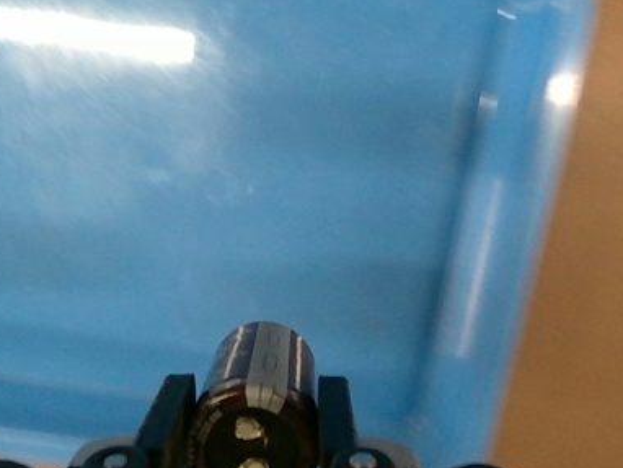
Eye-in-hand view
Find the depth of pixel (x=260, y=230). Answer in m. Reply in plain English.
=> 0.297 m.
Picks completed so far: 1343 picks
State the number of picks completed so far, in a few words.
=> 1343 picks
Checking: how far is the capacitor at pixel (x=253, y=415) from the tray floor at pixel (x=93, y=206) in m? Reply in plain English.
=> They're about 0.181 m apart.
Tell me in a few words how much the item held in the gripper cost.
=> Can't tell from the photo.
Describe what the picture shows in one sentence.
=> A gripper with black jaws holds a dark cylindrical component with a grey stripe and two metal terminals over a shiny blue tray, with a brown surface to the right.
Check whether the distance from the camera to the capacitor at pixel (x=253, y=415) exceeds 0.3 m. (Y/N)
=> N
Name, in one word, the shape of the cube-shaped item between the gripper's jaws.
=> Cylinder
